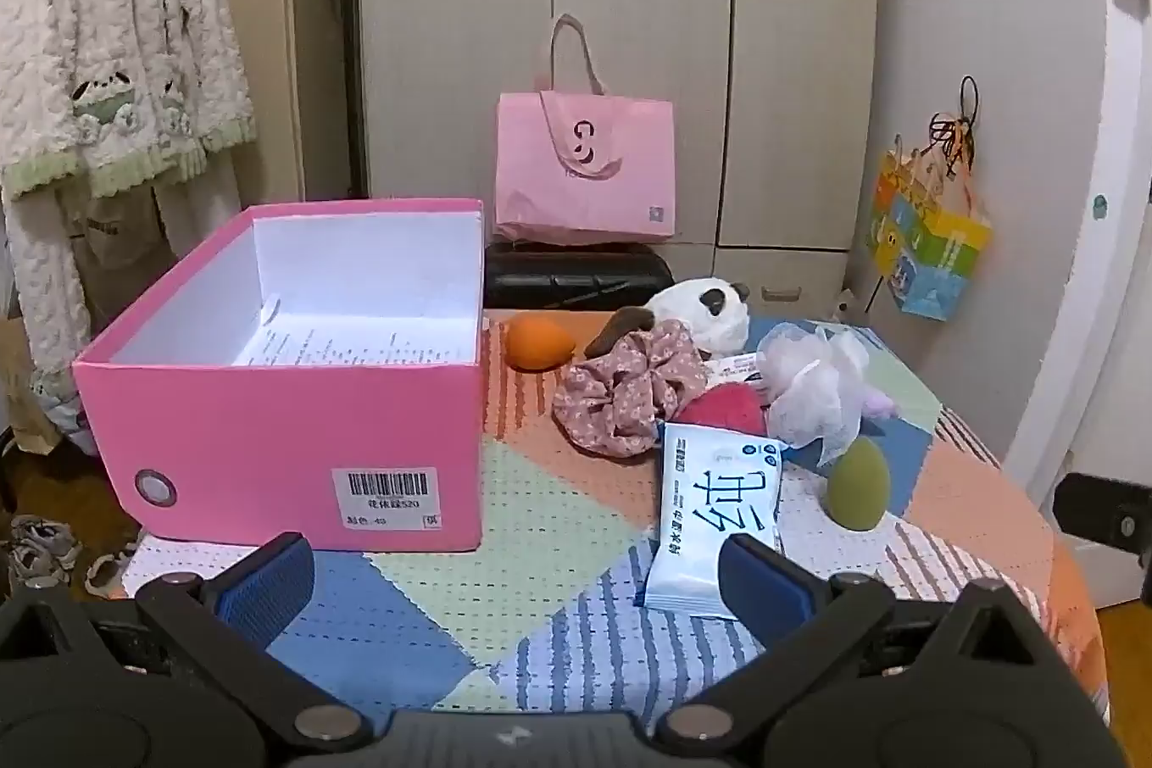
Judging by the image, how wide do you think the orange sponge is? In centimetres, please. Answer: 5.8 cm
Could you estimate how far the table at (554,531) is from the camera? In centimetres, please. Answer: 33.6 cm
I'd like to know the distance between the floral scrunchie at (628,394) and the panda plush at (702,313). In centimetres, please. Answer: 10.0 cm
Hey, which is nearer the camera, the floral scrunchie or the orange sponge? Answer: The floral scrunchie
